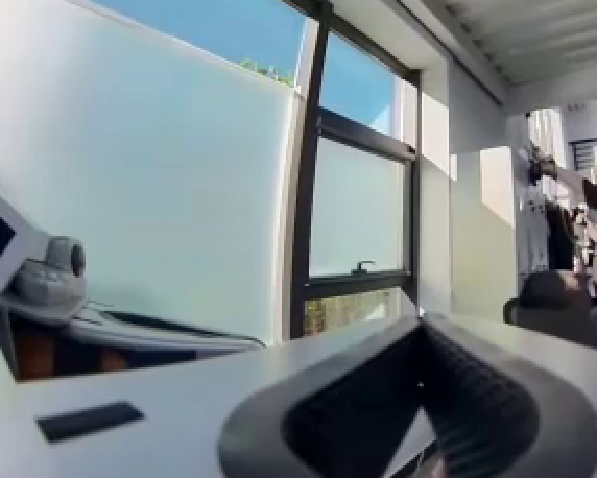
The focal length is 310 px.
**Question:** Which one is more distant from the lens: the point at x=399, y=293 or the point at x=268, y=7? Format: JSON
**Answer:** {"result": "point at x=399, y=293"}

**Question:** How much distance separates the camera from the point at x=374, y=312? [cm] No need to be exact. Format: JSON
**Answer:** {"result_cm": 198}

**Question:** Find how much deeper the point at x=539, y=193 is than the point at x=483, y=5 in this image. [cm] No need to be exact. Format: JSON
**Answer:** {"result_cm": 33}

**Question:** dist the point at x=483, y=5 to the point at x=374, y=312? [cm] No need to be exact. Format: JSON
**Answer:** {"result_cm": 213}

**Question:** Which has more distance from the camera: the point at x=372, y=241 or the point at x=245, y=126? Format: JSON
**Answer:** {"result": "point at x=372, y=241"}

**Question:** Based on this photo, what's the distance between the point at x=245, y=126 and the point at x=399, y=293? [cm] No need to be exact. Format: JSON
**Answer:** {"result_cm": 136}

